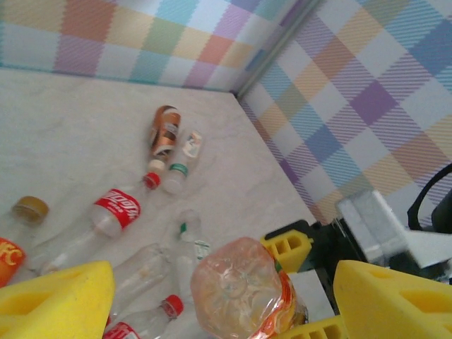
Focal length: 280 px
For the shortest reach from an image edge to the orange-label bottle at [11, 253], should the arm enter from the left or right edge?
left
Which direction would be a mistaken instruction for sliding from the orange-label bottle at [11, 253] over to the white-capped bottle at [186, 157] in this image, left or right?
left
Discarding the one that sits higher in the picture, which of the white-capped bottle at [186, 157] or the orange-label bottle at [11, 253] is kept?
the orange-label bottle
